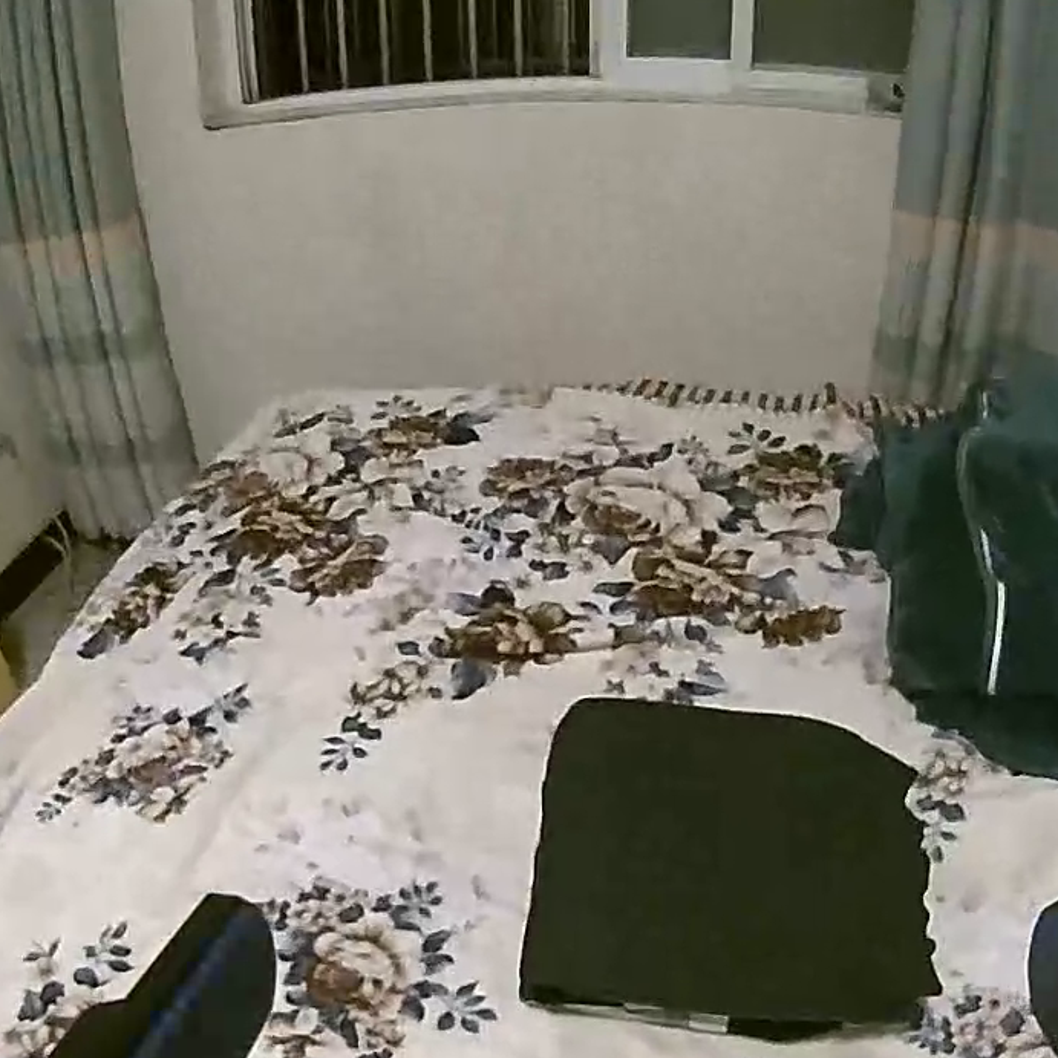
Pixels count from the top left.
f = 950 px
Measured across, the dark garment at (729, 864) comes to 27.7 cm.
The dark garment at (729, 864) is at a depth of 64.7 cm.
